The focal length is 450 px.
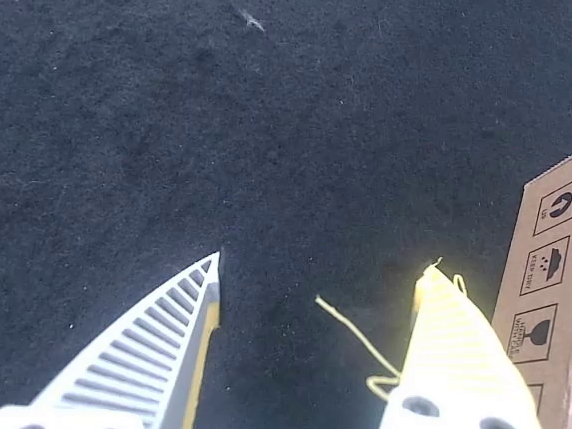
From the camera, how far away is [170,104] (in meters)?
0.21

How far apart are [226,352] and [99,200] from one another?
0.08 meters

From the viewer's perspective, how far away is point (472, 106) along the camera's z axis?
0.25 metres

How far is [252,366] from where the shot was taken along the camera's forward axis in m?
0.17

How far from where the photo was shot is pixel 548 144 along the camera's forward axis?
257mm

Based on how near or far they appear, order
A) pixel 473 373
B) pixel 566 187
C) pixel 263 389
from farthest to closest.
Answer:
pixel 566 187 → pixel 263 389 → pixel 473 373

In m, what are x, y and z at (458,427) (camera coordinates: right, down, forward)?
(0.027, 0.034, 0.074)

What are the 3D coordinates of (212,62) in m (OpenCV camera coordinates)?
(-0.036, -0.075, 0.222)

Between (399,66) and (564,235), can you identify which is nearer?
(564,235)

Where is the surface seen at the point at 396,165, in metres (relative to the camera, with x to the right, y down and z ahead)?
(0.055, -0.024, 0.225)

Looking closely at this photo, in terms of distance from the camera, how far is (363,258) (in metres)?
0.20

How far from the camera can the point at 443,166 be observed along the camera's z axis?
9.15 inches

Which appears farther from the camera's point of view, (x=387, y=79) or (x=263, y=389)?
(x=387, y=79)

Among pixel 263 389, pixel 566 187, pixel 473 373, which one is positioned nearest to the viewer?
pixel 473 373

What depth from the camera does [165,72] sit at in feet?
0.70

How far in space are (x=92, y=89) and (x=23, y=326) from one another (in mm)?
104

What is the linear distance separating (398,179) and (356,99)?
4.8 centimetres

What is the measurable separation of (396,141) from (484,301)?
8.6cm

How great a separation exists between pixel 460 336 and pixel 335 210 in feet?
0.36

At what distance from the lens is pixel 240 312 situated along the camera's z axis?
17.9 centimetres

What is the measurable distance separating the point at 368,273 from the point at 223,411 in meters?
0.08

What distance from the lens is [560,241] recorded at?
196 mm
